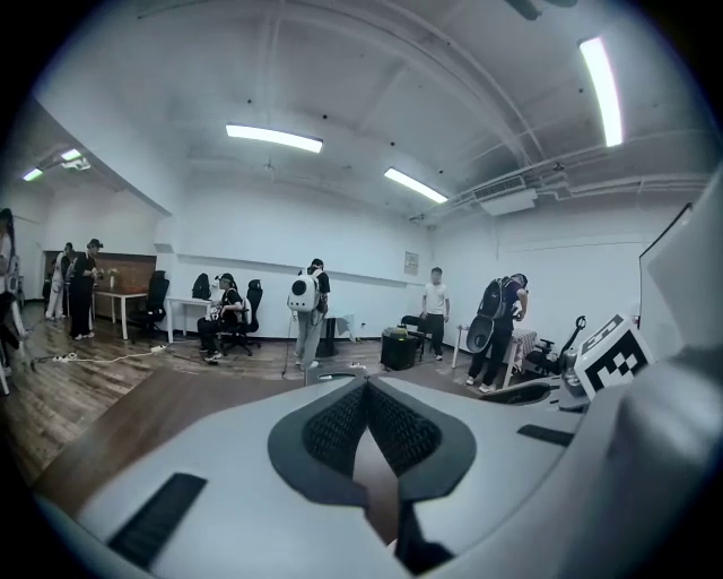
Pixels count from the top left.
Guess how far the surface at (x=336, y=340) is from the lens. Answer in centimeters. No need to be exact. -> About 388 cm
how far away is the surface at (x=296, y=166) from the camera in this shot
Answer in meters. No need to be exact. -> About 2.89 m
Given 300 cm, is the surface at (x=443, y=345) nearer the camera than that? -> No
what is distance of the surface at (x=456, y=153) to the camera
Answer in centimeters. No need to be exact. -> About 234 cm
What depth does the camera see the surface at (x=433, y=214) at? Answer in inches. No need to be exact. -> About 155 in
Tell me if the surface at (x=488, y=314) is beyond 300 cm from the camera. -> No
